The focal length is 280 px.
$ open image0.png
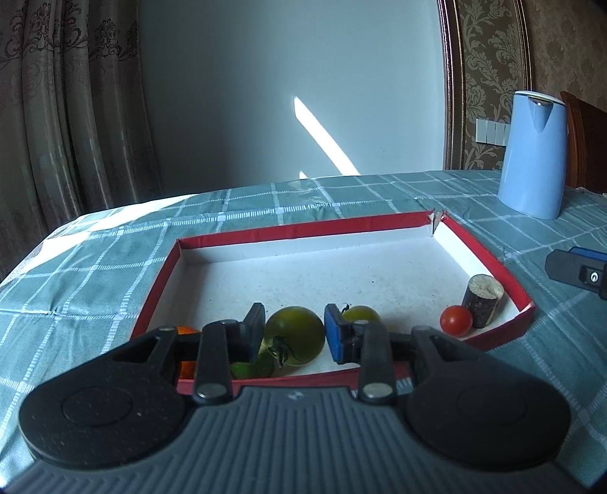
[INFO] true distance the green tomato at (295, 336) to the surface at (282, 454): 0.094 m
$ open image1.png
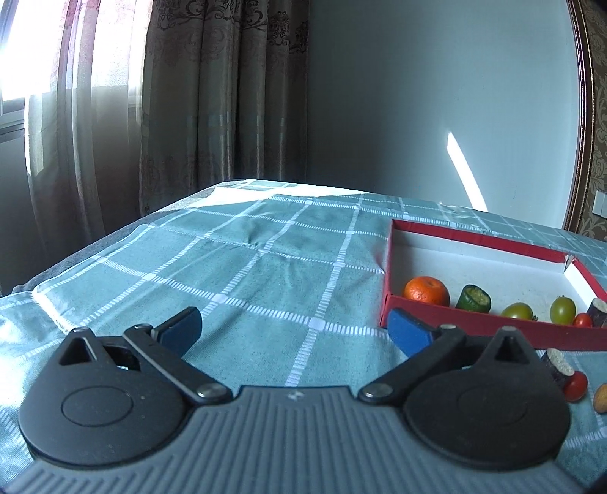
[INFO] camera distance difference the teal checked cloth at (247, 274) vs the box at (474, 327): 0.103 m
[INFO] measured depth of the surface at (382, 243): 0.377 m
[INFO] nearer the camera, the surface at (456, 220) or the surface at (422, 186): The surface at (456, 220)
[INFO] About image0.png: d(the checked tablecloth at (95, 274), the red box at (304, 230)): 0.282 m
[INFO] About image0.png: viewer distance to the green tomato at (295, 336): 0.136 m
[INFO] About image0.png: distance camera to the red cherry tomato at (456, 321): 0.185 m
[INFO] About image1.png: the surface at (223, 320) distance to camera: 0.221 m
